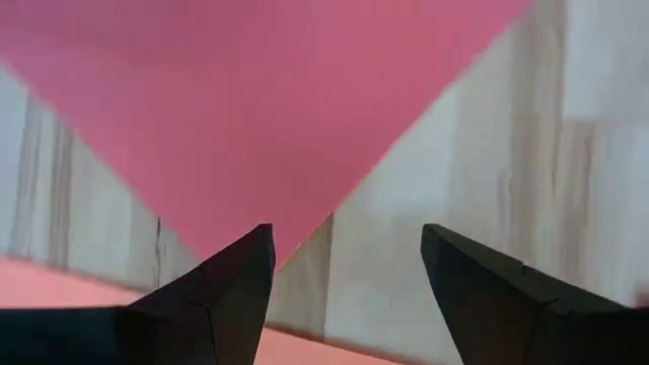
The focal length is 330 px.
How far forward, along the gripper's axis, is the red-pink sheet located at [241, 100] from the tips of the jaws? Around 4.4cm to go.
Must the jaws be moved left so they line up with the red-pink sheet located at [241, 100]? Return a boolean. true
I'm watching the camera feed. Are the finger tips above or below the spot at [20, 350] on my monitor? The finger tips appear above the spot at [20, 350] in the image.
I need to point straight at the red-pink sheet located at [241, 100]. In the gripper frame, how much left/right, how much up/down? It's 4.5cm left and 4.1cm up in the gripper's frame.
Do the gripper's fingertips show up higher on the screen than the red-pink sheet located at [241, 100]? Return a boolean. False.
